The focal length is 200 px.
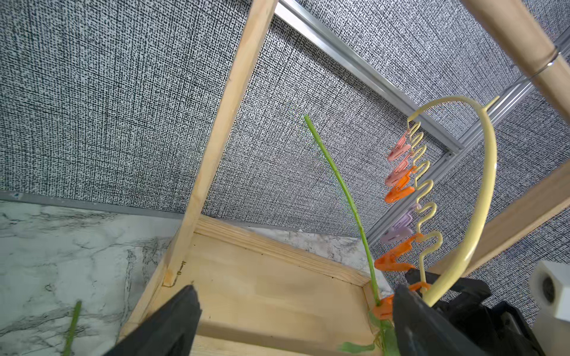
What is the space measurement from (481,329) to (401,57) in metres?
0.48

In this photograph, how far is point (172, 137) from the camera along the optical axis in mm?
429

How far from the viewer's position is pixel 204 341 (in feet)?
0.99

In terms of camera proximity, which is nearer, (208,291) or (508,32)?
(508,32)

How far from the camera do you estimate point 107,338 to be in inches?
11.36

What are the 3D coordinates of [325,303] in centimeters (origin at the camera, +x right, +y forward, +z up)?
(8.8, 51.0, -29.4)

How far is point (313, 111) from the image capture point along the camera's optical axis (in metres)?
0.47

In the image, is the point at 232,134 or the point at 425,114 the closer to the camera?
the point at 232,134

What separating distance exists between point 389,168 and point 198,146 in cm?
58.8

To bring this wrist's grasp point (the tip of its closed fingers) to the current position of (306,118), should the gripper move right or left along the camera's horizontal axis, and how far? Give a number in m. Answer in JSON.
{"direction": "right", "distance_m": 0.037}

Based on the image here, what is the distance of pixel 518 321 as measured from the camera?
0.619 feet

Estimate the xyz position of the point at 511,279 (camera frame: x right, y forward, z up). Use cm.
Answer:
(59.4, 53.4, -24.7)

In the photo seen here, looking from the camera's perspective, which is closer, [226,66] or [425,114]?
[226,66]

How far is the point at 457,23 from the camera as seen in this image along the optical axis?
0.44 meters

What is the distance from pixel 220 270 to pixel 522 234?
0.58 metres

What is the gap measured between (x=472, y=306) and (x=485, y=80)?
623 millimetres

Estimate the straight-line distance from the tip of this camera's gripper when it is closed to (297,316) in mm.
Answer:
425

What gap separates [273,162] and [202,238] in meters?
0.24

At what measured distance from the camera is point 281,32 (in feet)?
1.19

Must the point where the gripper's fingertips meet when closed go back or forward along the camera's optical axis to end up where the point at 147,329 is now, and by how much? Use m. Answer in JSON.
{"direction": "back", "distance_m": 0.028}

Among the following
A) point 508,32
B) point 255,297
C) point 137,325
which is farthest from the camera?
point 255,297

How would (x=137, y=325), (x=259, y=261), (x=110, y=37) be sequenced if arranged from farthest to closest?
(x=259, y=261) > (x=110, y=37) > (x=137, y=325)

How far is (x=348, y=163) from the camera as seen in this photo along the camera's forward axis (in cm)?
61.2

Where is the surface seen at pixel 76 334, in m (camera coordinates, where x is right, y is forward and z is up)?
(-0.299, 0.277, -0.199)

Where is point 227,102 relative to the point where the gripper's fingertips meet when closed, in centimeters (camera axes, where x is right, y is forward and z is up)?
(-7.0, 12.4, 13.2)

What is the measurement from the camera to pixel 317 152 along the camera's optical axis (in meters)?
0.55
